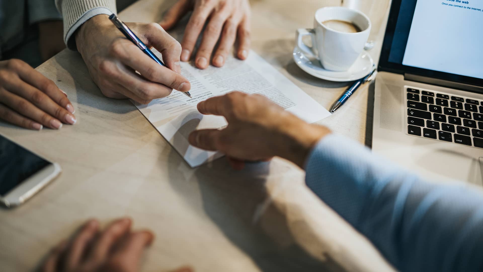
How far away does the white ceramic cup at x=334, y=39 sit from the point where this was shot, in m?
0.542

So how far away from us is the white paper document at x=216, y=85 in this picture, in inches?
21.7

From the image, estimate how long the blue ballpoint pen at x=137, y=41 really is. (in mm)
138

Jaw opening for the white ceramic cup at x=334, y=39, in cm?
9.3

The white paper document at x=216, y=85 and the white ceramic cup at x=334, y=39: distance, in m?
0.174

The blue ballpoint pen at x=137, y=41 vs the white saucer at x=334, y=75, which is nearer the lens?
blue ballpoint pen

